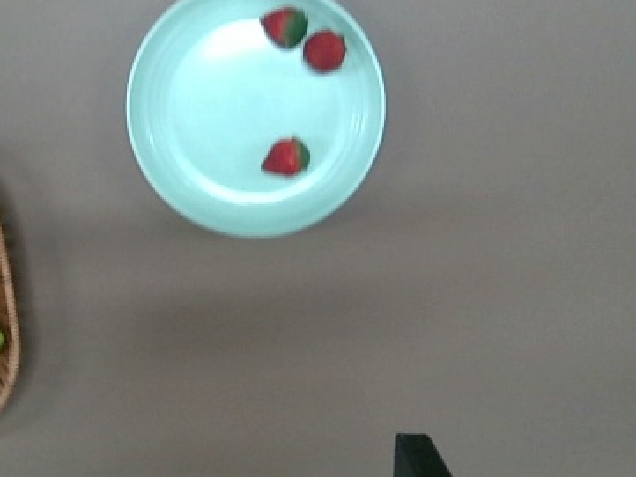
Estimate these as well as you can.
The lateral move that lines the hand up with the red strawberry at (286, 25) is 4.6 cm to the right.
The approach-axis offset between the TCP and the red strawberry at (286, 25) is 36.5 cm.
The pale mint-green plate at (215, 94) lies roughly 40.1 cm from the fingertips.
